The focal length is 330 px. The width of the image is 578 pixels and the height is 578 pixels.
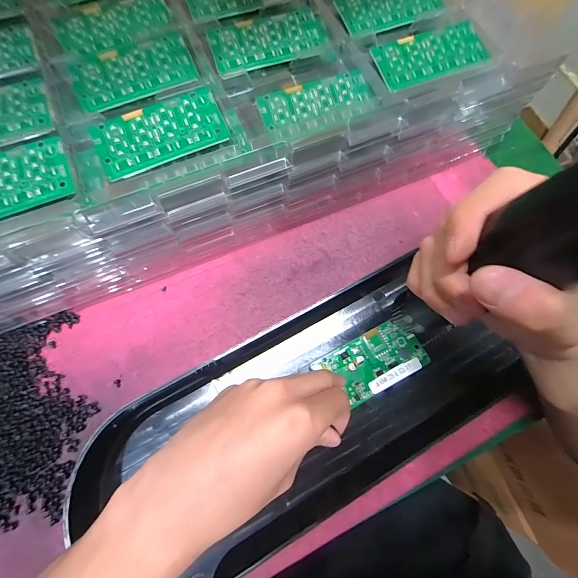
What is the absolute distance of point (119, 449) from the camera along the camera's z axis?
0.839ft

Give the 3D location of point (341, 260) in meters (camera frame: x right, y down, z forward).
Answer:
(0.051, -0.028, 0.323)

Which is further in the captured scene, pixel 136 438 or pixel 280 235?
pixel 280 235

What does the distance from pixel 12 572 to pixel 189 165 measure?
32.0 centimetres

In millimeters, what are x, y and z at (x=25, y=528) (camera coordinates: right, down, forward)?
(-196, 178, 245)

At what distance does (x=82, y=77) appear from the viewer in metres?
0.26

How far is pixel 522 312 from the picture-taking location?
0.13m

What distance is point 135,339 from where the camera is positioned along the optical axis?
291mm

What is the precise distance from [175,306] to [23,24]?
0.889 ft

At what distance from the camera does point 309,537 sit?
0.25 metres

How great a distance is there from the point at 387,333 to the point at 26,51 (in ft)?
1.26

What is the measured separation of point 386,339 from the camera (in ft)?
0.95

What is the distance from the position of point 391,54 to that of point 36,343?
392 millimetres

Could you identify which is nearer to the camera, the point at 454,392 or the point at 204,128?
the point at 204,128

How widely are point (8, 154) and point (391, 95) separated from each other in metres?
0.29

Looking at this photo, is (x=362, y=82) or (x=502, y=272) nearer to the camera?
(x=502, y=272)

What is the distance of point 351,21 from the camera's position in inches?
11.65

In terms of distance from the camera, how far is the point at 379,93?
27.4 cm

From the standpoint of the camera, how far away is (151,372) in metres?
0.28

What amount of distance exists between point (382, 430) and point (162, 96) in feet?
1.05

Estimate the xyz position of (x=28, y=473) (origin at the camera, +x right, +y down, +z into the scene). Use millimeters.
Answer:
(-200, 142, 253)
